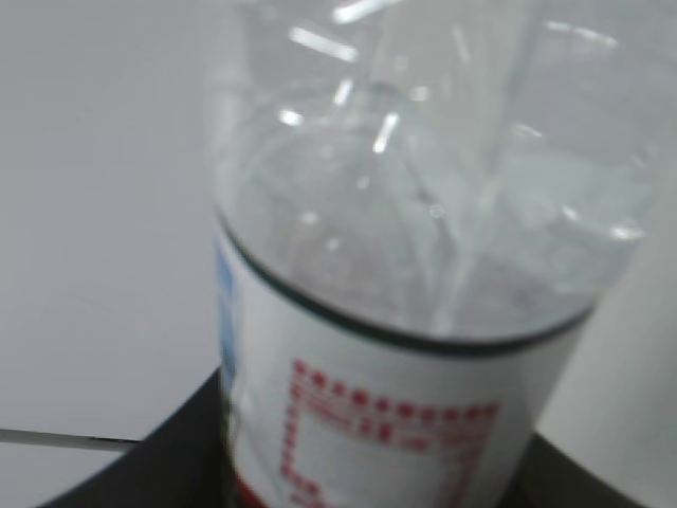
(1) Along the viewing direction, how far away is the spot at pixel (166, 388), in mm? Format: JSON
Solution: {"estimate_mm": 308}
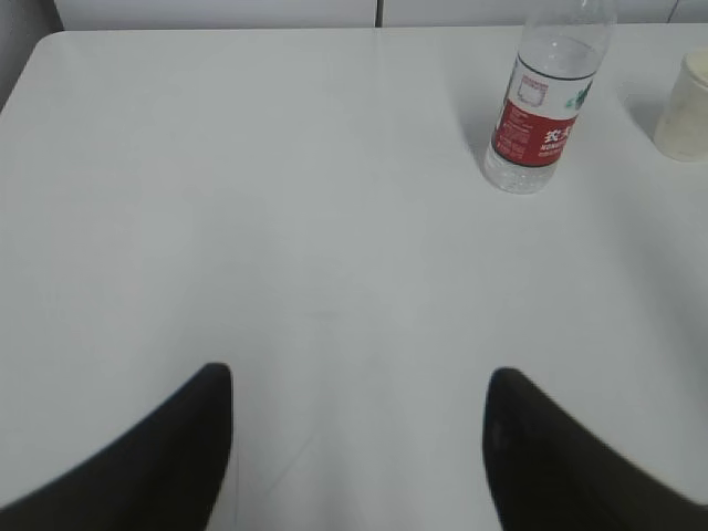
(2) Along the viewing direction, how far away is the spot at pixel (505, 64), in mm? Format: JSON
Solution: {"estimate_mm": 617}
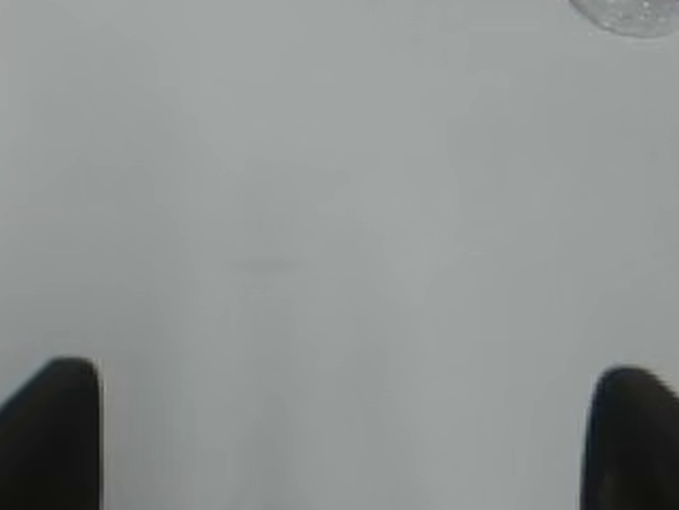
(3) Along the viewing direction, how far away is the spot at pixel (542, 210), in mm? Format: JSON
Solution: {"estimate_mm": 415}
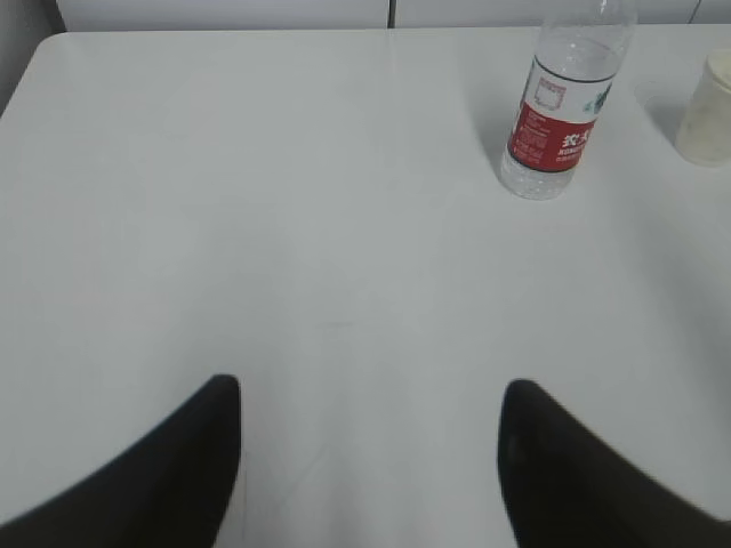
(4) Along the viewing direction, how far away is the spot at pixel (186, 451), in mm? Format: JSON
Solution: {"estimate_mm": 87}
